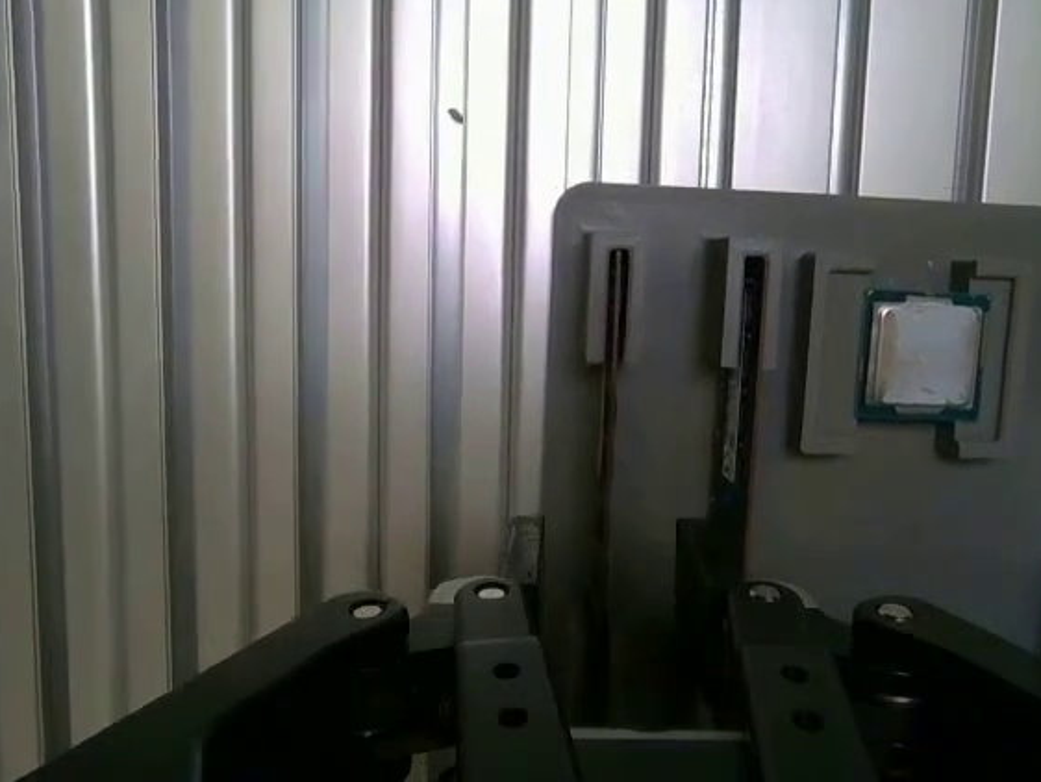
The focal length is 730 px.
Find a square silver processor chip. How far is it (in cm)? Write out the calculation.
Position in the image: (925, 338)
Edge pixels: (919, 410), (928, 297)
Apparent span = sqrt((928 - 919)^2 + (410 - 297)^2) = 113 px
Physical span ≈ 3.2 cm
Distance = focal length * physical span / apparent span = 730 * 3.2 / 113 = 20.7 cm
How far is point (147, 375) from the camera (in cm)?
21.7
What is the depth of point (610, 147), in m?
0.216
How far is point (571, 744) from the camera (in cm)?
7.7
